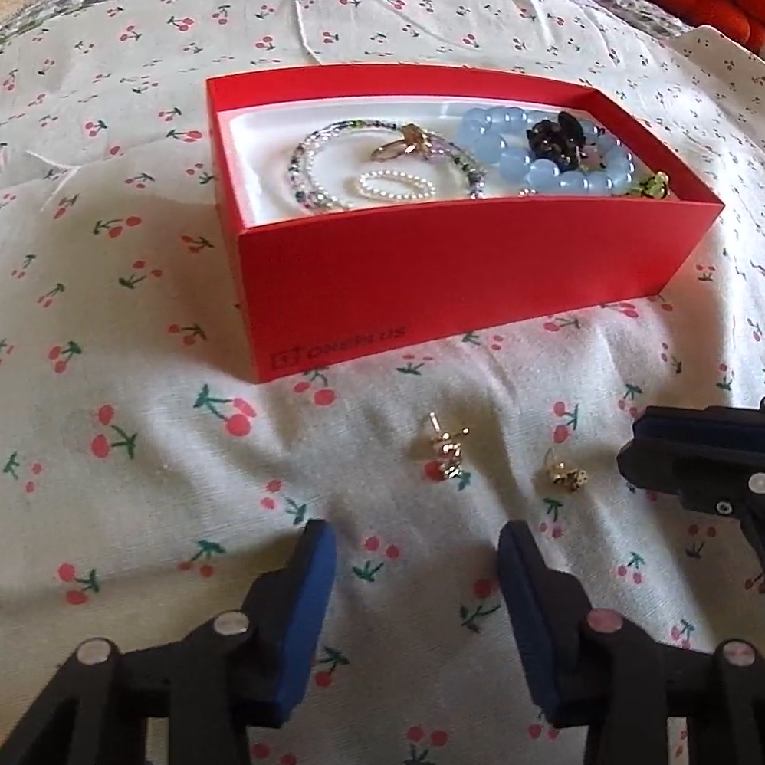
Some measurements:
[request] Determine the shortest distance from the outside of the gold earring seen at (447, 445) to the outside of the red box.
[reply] 2.3 centimeters
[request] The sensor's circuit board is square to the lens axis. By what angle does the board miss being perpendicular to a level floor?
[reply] 61°
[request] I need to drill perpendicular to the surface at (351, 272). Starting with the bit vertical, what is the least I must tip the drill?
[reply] 84°
